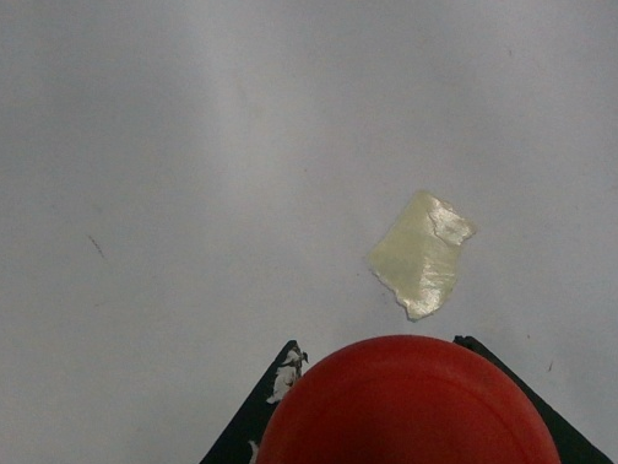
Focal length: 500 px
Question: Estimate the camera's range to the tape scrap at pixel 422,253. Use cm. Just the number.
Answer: 14.4

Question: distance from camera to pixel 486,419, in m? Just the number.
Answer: 0.061

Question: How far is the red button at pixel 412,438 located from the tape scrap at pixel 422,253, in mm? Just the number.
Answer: 87

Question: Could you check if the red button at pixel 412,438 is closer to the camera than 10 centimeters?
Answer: yes

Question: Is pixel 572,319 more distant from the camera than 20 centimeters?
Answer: no

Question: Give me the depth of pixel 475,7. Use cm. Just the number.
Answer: 16.4

